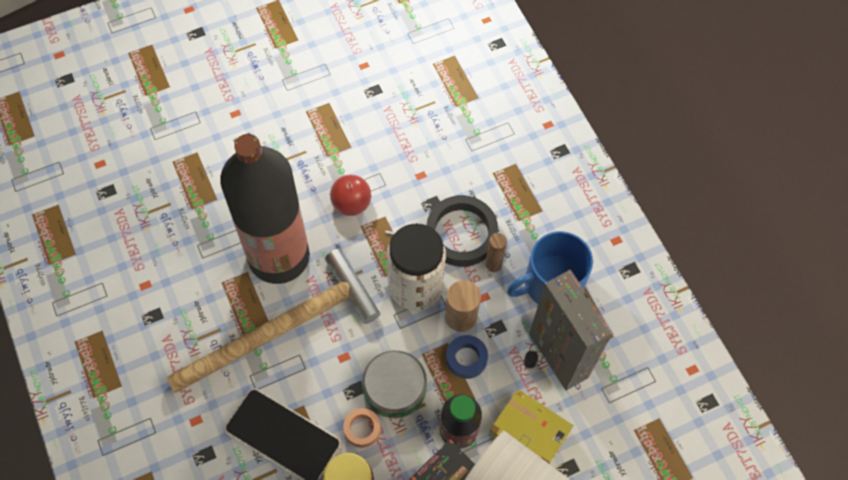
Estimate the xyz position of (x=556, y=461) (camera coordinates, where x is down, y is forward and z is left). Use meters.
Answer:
(0.288, 1.332, -0.172)

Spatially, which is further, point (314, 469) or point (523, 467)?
point (314, 469)

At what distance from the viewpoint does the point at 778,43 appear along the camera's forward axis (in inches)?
106.67

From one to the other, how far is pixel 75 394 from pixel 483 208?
0.609 meters

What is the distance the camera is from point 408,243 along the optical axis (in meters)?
1.312

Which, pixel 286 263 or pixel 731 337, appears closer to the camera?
pixel 286 263

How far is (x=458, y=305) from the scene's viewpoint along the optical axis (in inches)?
52.61

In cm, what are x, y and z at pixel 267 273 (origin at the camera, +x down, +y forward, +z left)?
(4.6, 139.7, 21.3)

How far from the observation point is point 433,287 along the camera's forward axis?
1354 millimetres

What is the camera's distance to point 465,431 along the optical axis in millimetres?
1266

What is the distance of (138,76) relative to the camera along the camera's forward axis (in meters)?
1.570

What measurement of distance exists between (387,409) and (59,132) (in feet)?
2.154

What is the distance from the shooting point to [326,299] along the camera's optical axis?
139.5 centimetres

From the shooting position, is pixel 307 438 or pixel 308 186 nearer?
pixel 307 438

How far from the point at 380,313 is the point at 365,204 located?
159mm

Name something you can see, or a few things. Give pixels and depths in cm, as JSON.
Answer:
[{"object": "box", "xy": [569, 330], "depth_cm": 123.6}]

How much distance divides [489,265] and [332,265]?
218 mm

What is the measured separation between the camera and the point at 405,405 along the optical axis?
132.4 centimetres
